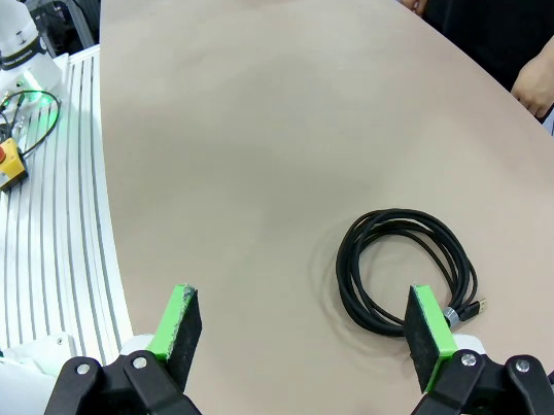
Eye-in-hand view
please estimate depth for the spot at pixel (257, 333)
Use cm. Digits only. Answer: 32.3
How far is the spot at pixel (487, 150) from me, looking through this camera (cm)? Digits only. Answer: 42.3
Work out which of the spot at pixel (90, 39) and the spot at pixel (8, 347) is closer to the camera. Answer: spot at pixel (8, 347)
Camera-to-spot at pixel (443, 60) range (cm)? Digits only. Answer: 53.3
Estimate the distance between the camera and the spot at pixel (541, 379). Use cm. Digits only. Answer: 7.4
